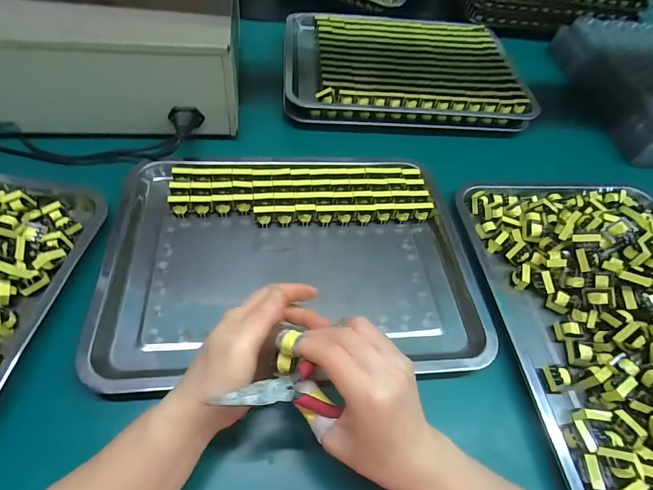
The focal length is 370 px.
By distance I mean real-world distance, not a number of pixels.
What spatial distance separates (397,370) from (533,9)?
0.876 meters

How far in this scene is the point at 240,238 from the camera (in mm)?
437

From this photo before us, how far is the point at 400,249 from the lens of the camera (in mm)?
448

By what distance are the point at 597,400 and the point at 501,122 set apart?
1.402 ft

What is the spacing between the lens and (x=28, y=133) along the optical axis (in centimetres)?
47.3

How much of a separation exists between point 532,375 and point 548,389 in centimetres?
2.6

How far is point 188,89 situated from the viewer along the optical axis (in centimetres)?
50.5

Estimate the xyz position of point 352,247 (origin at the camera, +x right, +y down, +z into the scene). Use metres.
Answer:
(0.030, 0.003, 0.442)

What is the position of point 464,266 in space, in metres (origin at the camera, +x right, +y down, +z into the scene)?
(0.156, 0.025, 0.424)

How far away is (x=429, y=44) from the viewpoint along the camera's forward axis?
64.5cm

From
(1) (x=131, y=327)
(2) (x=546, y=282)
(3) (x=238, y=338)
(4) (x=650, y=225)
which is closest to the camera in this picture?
(3) (x=238, y=338)

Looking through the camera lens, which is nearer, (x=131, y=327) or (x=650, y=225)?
(x=131, y=327)

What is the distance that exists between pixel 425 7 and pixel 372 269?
0.812m

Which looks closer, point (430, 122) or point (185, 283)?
point (185, 283)

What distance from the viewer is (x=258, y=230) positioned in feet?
1.460

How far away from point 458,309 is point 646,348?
0.163m

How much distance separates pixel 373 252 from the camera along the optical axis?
0.442 meters

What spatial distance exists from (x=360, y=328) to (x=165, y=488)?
16.8cm

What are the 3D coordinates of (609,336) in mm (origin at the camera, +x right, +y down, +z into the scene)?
(278, 90, 377)

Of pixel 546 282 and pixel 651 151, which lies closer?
pixel 546 282

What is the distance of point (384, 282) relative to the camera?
0.417 meters

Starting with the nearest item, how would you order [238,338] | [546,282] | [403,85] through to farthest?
[238,338] < [546,282] < [403,85]

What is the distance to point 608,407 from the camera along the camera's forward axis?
350mm
